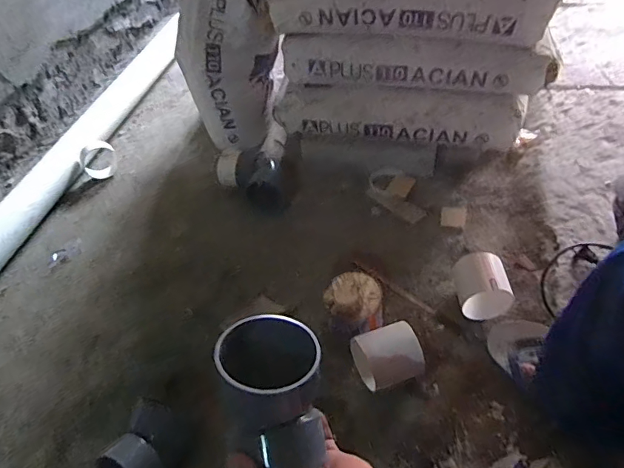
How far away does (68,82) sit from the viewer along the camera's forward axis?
5.211 feet

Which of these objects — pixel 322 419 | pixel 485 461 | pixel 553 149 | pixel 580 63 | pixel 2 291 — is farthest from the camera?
pixel 580 63

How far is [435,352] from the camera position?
2.667ft

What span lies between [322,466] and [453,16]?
85.4 centimetres

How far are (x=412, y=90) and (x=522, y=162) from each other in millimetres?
350

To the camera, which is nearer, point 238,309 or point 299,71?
point 238,309

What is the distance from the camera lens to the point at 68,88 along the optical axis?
1595mm

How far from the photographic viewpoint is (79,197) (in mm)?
1213

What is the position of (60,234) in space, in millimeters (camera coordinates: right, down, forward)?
(-606, 1, 1110)

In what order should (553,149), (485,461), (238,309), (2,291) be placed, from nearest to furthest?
1. (485,461)
2. (238,309)
3. (2,291)
4. (553,149)

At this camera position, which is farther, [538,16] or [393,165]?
[393,165]

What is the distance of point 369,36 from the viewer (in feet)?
3.217

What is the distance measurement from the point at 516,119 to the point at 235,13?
2.288ft

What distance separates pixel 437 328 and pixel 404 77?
1.819ft

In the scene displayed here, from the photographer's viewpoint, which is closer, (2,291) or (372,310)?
(372,310)

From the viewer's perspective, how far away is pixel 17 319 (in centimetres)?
94.4

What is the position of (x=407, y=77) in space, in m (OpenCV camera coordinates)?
(0.212, -0.349, 1.026)

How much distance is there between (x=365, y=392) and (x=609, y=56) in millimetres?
1398

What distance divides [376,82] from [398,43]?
0.096 meters

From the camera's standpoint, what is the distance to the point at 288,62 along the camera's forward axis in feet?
3.627

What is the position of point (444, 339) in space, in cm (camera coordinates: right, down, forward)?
(24.0, 19.1, 83.5)

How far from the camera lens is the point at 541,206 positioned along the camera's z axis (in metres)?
1.016

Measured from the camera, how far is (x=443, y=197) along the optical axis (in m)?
1.112
